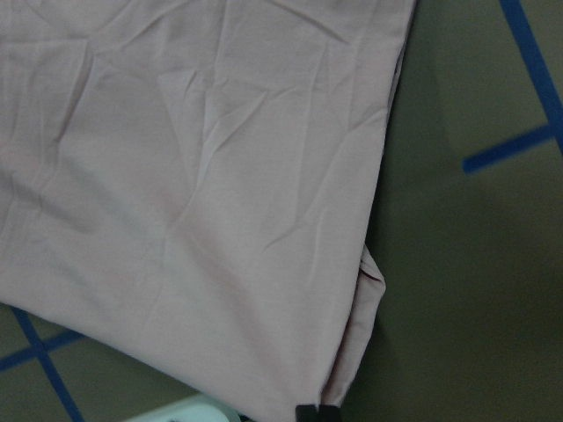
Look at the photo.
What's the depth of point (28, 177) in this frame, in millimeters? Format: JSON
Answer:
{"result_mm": 294}
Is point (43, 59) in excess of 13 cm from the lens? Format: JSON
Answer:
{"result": true}
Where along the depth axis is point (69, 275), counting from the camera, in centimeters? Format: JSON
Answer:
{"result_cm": 29.6}
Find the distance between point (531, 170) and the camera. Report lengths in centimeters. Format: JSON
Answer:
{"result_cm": 24.5}
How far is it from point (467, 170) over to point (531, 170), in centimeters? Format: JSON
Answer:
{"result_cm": 3.7}
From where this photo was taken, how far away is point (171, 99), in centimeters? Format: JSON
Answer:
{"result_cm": 27.2}
